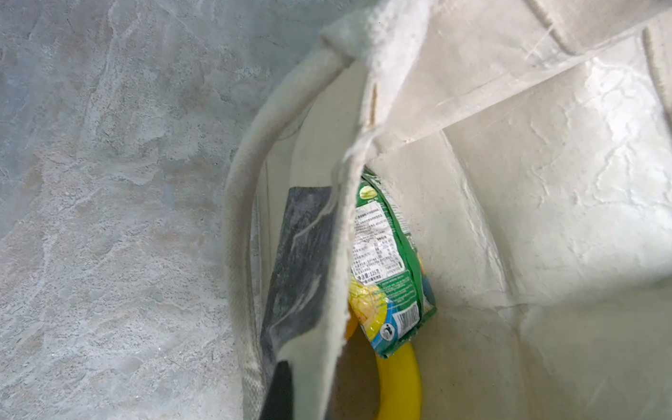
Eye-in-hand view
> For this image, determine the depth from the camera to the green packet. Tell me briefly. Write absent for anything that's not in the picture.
It's about 29 centimeters away.
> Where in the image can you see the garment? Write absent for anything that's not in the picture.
absent
